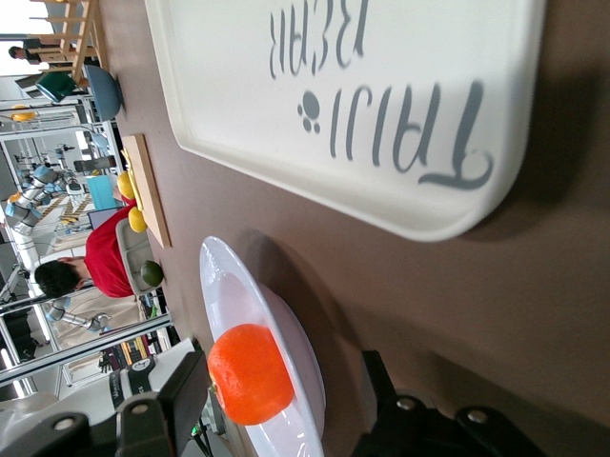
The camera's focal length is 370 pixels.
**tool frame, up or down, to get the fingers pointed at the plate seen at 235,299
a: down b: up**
a

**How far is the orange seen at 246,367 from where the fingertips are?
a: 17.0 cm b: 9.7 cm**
b

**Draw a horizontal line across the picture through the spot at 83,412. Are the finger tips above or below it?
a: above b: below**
a

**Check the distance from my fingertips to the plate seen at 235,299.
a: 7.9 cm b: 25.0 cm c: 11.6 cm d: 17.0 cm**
d

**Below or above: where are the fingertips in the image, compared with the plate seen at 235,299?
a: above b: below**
b

